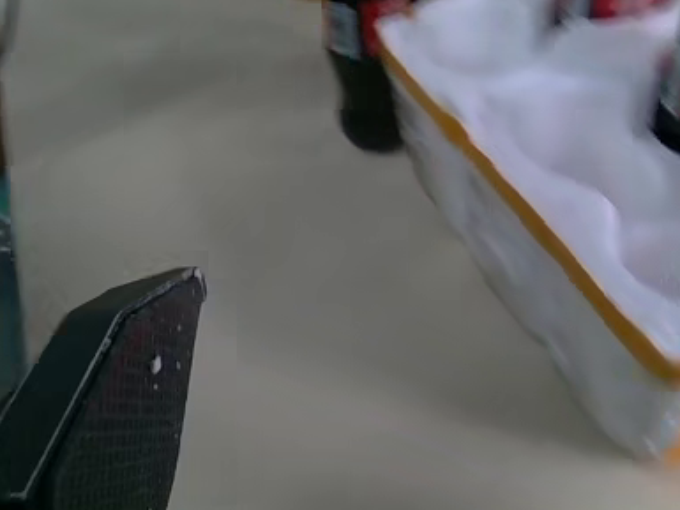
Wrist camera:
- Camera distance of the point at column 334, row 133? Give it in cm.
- Approximately 49.0 centimeters.
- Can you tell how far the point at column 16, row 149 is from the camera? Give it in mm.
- Estimated at 554 millimeters.
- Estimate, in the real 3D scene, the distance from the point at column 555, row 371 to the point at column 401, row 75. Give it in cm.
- Around 16.8 centimeters, point to point.
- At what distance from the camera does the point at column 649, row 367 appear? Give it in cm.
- Somewhere near 23.1 centimeters.
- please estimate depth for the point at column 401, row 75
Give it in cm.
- 36.0 centimeters.
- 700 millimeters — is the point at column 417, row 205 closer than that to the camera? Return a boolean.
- true
